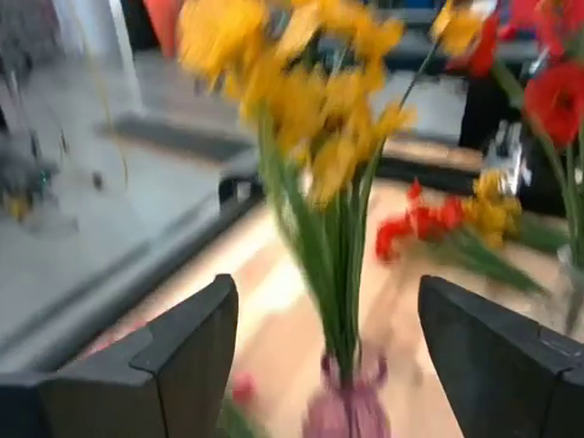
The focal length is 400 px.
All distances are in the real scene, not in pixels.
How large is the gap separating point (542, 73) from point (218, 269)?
366 millimetres

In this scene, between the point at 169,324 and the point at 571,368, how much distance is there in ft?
0.224

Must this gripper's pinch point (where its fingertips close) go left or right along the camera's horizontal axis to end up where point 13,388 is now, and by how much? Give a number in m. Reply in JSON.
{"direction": "left", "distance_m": 0.036}

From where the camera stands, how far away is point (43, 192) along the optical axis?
7.903ft

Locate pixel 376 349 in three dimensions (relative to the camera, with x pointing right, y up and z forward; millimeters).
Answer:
(76, -118, 352)

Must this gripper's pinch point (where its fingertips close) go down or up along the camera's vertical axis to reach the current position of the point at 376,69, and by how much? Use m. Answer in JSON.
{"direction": "up", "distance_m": 0.083}

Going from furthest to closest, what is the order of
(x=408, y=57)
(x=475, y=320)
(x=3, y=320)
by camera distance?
(x=3, y=320), (x=408, y=57), (x=475, y=320)

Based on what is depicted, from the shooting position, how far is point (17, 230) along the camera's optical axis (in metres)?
2.076

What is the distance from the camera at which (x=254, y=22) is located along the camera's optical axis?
0.136m

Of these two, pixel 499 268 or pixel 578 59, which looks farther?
pixel 499 268

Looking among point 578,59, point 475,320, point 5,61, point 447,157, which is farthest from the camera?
point 5,61

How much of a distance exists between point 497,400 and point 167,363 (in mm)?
59

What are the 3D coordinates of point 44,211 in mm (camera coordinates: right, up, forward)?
(-1406, 45, 2230)

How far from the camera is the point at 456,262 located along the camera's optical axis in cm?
44.2

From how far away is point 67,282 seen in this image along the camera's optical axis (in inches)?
67.72

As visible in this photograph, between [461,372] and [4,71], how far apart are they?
365.9cm

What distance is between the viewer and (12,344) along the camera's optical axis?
1442mm

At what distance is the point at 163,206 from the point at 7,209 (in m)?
0.909

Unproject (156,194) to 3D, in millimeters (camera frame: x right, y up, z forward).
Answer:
(-806, 148, 2346)

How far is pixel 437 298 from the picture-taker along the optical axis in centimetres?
9.4

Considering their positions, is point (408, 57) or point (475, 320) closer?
point (475, 320)

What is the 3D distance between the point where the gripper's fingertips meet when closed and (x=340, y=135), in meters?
0.068

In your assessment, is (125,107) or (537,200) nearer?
(537,200)

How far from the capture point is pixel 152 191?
2.362 meters

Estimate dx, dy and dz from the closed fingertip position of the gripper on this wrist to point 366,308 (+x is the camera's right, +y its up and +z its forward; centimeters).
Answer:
(6.4, -7.0, 28.6)

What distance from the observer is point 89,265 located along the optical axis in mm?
1810

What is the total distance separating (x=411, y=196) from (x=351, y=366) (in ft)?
1.122
